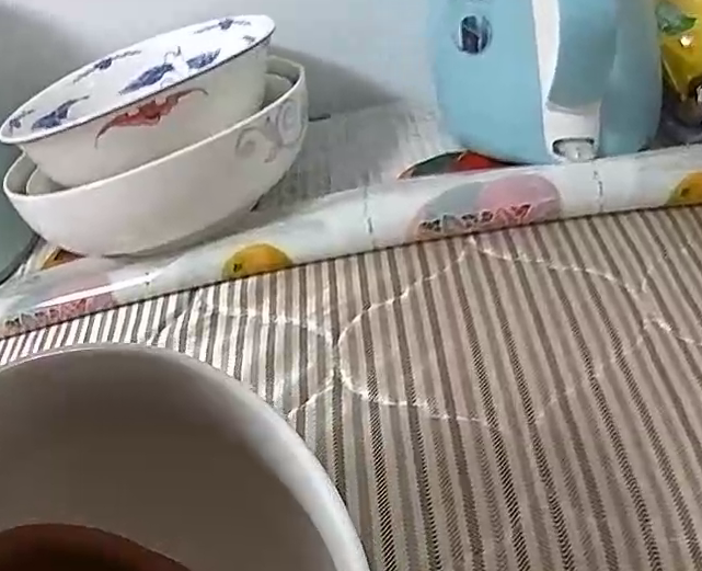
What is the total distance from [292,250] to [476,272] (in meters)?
0.096

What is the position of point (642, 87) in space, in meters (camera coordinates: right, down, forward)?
(0.168, -0.126, 0.364)

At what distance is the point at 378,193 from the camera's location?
1.194ft

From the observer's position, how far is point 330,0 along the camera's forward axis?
18.57 inches

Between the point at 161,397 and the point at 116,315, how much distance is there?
0.264 meters

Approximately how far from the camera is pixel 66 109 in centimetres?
43.8

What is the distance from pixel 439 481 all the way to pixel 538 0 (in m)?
0.249

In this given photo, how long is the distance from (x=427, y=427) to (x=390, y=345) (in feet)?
0.171

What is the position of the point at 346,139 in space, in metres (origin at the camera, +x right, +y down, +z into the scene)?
(-0.003, -0.105, 0.475)

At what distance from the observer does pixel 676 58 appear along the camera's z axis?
39.5 cm

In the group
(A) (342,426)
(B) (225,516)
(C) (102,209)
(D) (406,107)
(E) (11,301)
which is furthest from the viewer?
(D) (406,107)

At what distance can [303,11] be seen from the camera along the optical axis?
475 millimetres

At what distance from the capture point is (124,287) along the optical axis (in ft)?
1.199

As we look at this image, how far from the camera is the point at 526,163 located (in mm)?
389

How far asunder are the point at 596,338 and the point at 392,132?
0.237 metres

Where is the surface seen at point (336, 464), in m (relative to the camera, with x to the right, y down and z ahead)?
(-0.006, 0.071, 0.263)

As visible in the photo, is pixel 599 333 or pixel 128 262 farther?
pixel 128 262

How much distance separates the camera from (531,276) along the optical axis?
32.9cm

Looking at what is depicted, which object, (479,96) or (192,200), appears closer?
(192,200)

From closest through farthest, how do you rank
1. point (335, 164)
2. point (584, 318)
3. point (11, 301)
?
point (584, 318), point (11, 301), point (335, 164)

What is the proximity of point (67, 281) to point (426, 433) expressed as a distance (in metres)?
0.241

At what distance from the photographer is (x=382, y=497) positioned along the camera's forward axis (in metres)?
0.248

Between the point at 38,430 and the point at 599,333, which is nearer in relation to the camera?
the point at 38,430
